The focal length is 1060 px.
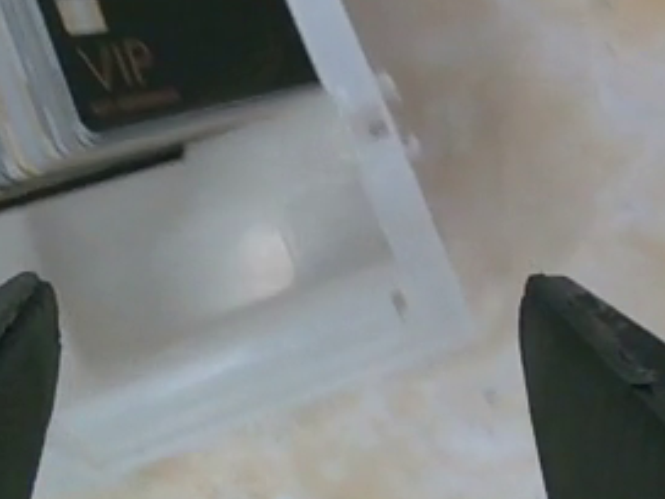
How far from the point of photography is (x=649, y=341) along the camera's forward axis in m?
0.12

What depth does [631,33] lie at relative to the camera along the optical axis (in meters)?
0.29

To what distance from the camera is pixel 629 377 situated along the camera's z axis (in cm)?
10.6

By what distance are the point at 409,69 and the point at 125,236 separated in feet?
0.30

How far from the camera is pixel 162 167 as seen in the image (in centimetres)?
29.9

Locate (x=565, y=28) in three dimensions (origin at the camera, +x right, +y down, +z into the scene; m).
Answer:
(0.064, -0.061, 0.287)

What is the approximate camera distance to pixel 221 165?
0.30m

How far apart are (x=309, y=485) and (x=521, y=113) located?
4.69 inches

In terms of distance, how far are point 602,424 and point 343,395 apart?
0.19 m

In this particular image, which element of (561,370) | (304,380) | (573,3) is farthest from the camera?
(573,3)

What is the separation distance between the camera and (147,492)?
30.8 cm

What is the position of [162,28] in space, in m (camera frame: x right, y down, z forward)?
(-0.040, -0.052, 0.245)

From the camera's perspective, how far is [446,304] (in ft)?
0.82

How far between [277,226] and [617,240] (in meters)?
0.09

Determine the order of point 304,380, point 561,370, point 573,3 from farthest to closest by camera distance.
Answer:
1. point 573,3
2. point 304,380
3. point 561,370

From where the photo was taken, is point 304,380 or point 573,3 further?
point 573,3

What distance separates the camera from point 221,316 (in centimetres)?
30.1

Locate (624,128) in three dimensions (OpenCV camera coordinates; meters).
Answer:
(0.080, -0.033, 0.288)

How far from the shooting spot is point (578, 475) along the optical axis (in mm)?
124

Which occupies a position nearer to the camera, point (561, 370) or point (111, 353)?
point (561, 370)

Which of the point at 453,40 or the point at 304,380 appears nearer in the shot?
the point at 304,380

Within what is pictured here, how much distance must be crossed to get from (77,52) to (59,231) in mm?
88

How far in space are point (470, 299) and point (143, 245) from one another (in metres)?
0.09
